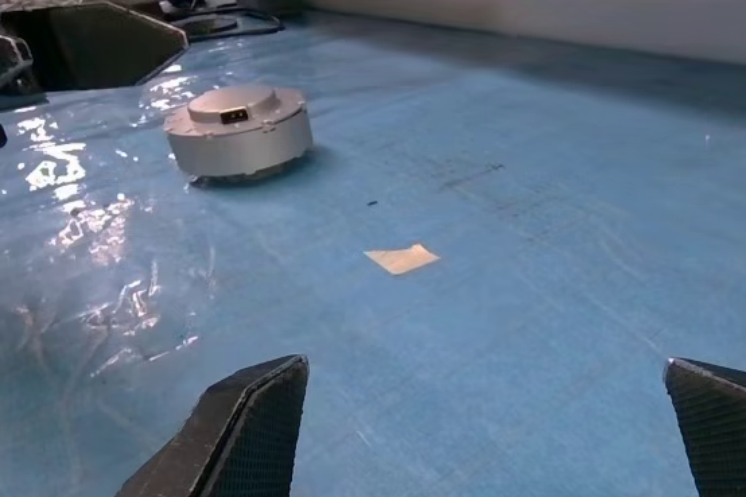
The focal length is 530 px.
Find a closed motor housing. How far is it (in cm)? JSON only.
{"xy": [240, 131], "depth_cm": 31.6}
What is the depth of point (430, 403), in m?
0.183
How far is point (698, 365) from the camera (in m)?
0.091
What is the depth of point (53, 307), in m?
0.245
